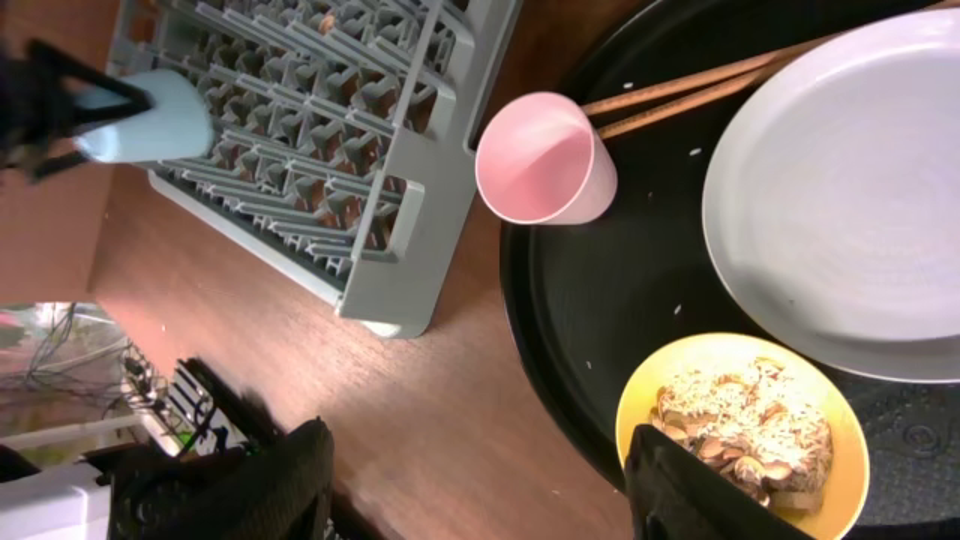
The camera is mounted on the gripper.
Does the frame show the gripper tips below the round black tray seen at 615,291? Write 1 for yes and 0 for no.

1.

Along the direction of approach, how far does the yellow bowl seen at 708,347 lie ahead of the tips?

Still 16.7 centimetres.

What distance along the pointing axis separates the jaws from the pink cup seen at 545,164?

25.4 centimetres along the approach axis.

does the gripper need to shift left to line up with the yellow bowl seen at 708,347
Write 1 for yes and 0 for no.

0

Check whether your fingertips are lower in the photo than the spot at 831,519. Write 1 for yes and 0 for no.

0.

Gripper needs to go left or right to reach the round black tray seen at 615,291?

I'd say right.

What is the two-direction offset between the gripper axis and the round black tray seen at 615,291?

The gripper should go 9.7 centimetres right and 8.5 centimetres down.

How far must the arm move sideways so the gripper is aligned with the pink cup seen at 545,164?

4.5 centimetres right, approximately.

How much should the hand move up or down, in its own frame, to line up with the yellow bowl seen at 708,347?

The up/down offset of the yellow bowl seen at 708,347 from the tool axis, in the gripper's frame, is 8.8 centimetres down.

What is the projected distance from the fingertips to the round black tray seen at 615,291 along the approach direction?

23.3 centimetres from the fingertips.

